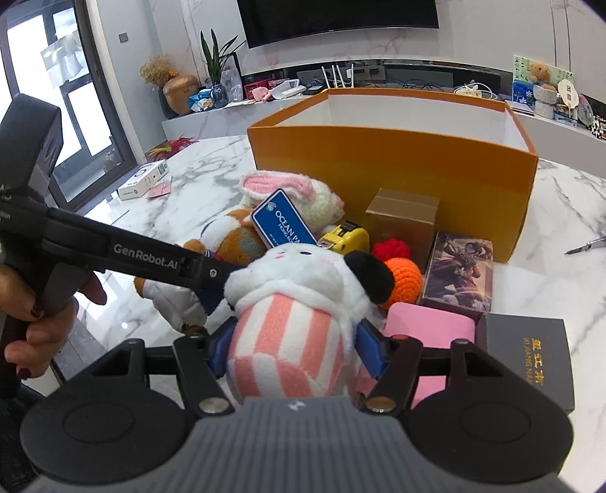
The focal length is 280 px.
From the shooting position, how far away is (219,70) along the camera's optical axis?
169.1cm

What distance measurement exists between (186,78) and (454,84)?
195.8 cm

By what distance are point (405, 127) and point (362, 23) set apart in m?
1.31

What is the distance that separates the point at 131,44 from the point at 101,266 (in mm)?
2854

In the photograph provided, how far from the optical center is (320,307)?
0.382 feet

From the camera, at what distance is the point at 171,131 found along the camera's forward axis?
2.16 metres

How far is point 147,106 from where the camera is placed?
6.805 ft

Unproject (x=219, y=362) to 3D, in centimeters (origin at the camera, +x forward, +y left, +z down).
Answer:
(9.5, 2.9, 3.9)

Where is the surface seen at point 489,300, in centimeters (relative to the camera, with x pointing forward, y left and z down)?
(18.0, -14.5, 3.4)

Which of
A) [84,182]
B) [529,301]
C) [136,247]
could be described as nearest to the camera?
[136,247]

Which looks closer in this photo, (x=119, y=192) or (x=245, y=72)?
(x=119, y=192)

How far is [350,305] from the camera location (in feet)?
0.41

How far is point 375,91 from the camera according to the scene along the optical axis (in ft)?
1.24

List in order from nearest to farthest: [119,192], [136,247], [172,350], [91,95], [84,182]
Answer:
[172,350], [136,247], [119,192], [91,95], [84,182]

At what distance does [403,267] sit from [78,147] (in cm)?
292.9

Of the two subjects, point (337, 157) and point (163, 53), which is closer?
point (337, 157)

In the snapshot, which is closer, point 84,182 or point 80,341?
point 80,341

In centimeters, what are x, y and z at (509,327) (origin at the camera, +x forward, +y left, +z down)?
(14.7, -14.2, 4.8)

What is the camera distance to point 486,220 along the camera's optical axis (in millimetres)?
215

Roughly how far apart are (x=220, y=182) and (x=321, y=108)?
21.6cm

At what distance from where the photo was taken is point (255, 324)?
0.11m

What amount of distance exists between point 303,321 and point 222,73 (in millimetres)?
2236

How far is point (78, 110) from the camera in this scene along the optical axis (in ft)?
5.73
